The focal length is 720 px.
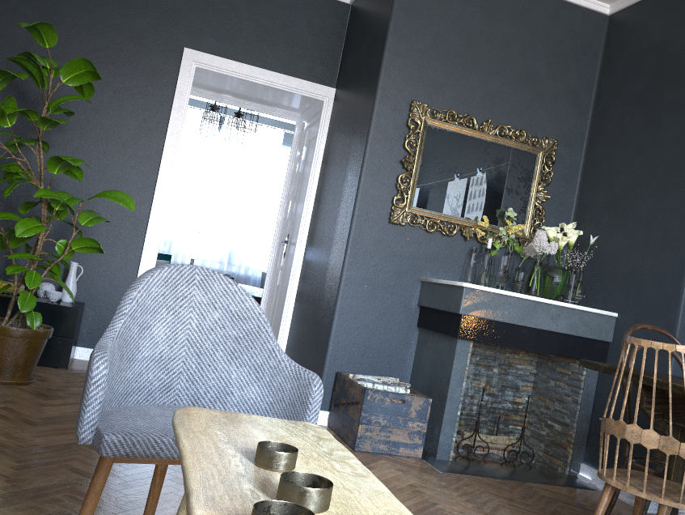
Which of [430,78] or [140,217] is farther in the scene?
[140,217]

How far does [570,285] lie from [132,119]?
3.15 meters

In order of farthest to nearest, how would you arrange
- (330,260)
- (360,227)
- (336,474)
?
(330,260)
(360,227)
(336,474)

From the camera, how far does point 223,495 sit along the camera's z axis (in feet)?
3.02

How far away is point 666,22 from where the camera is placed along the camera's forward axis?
4194 millimetres

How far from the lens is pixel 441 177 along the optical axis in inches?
175

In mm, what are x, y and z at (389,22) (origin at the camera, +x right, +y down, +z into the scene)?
(287, -1436, 4366)

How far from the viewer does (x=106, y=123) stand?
4993mm

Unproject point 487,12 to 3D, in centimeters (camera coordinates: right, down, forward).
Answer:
(92, -156, 454)

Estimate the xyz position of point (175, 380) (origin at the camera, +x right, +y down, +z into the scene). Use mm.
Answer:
(-484, 356, 2096)

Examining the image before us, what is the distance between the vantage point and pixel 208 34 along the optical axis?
5.17 m

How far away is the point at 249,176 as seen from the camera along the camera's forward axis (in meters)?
9.84

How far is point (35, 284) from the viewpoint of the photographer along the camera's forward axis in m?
3.77

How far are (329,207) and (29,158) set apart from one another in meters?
2.05

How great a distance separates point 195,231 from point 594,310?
658cm

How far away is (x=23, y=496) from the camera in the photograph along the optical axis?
2.27 m

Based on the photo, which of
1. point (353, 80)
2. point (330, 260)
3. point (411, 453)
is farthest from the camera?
point (353, 80)

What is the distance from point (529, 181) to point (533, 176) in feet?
0.15

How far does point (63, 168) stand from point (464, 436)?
8.91ft

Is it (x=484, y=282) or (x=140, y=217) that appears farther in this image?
(x=140, y=217)

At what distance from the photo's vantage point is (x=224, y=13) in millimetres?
5203

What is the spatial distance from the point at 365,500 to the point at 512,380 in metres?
3.75

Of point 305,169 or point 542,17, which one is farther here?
point 305,169
